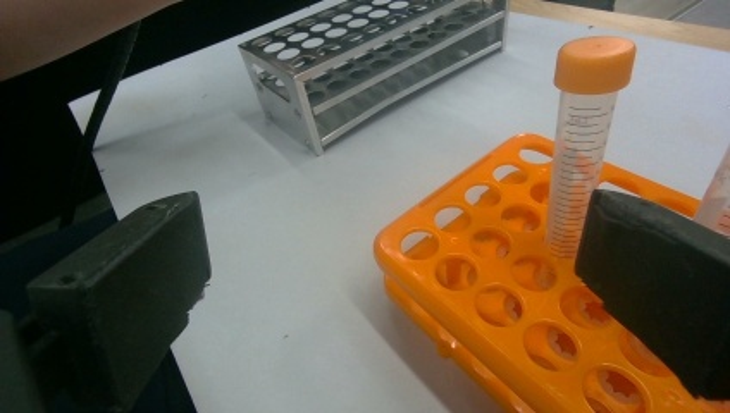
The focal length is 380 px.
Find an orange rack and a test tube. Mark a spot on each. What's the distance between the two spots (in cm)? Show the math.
Orange rack: pixel (494, 296), depth: about 15.2 cm
Test tube: pixel (594, 66), depth: about 10.9 cm
Difference in the image plane: about 8.0 cm
Depth difference = 15.2 - 10.9 = 4.3 cm
Distance = sqrt(difference in the image plane^2 + depth difference^2) = sqrt(8.0^2 + 4.3^2) = 9.1 cm
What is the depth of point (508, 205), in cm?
18.1
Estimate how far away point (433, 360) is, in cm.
18.3
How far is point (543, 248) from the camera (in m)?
0.161
